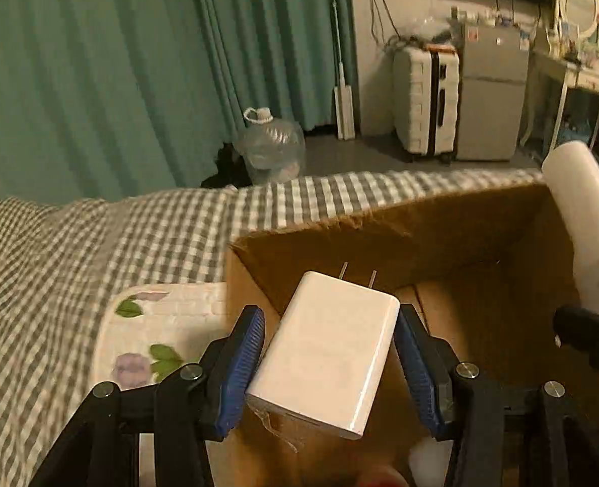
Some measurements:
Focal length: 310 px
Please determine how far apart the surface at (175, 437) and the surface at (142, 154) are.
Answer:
1.378m
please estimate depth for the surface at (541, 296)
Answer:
0.178m
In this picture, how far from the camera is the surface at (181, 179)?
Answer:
1.502m
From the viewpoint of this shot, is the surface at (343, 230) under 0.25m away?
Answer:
Yes
